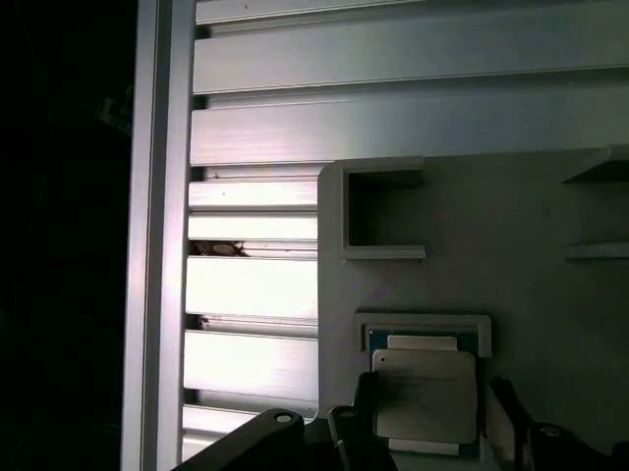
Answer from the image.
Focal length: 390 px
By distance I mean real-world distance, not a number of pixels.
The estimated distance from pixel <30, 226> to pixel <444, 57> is 1.18 m.
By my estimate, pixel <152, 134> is 0.19 m from the camera.
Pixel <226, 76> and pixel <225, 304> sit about 0.11 m from each other.
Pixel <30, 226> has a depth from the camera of 1.03 m.
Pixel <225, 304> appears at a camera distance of 0.19 m.
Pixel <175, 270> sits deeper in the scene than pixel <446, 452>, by 0.04 m.
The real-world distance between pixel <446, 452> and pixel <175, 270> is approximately 0.15 m.
